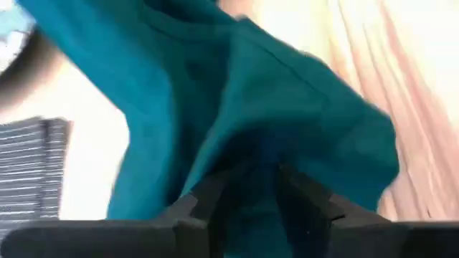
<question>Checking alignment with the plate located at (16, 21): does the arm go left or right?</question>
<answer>left</answer>
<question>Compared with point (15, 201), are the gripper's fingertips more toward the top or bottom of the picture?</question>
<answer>top</answer>
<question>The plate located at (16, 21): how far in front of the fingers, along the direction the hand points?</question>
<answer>around 0.187 m</answer>
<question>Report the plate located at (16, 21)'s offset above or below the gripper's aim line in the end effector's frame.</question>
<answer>0.083 m up</answer>
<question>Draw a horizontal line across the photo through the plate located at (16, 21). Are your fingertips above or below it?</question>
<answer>below</answer>
